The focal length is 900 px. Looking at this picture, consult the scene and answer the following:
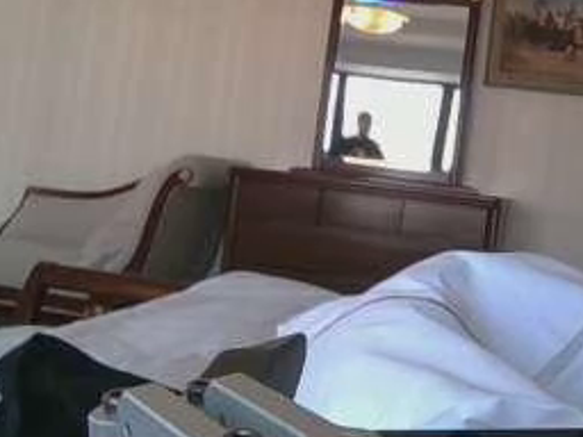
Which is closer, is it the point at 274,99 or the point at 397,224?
the point at 397,224

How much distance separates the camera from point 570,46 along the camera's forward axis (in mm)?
3808

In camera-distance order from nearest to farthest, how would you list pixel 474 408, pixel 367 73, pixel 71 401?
pixel 474 408, pixel 71 401, pixel 367 73

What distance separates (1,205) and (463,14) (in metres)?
2.375

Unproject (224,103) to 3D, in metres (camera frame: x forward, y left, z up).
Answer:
(4.273, 0.301, 0.540)

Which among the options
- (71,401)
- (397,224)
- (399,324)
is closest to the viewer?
(399,324)

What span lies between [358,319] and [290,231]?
302.9 centimetres

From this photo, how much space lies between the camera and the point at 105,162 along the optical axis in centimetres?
444.3

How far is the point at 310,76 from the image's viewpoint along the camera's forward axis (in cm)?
415.4

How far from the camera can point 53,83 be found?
4.508m

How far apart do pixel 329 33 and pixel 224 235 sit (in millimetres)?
1057

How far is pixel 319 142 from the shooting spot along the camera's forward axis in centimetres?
411.0

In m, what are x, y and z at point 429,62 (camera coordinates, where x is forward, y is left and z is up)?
(3.970, -0.615, 0.703)

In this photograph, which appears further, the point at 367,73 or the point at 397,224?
the point at 367,73

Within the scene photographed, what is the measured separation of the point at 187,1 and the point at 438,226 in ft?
5.510

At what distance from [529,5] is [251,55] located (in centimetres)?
130.3

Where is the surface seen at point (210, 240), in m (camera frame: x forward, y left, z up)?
(4.040, 0.335, -0.086)

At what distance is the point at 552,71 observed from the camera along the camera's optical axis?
3.835 m

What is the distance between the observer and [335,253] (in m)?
3.676

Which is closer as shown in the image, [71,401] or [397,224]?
[71,401]

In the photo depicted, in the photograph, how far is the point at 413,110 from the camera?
400.4cm

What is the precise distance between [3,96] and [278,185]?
63.74 inches

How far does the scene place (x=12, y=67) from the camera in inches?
179.74
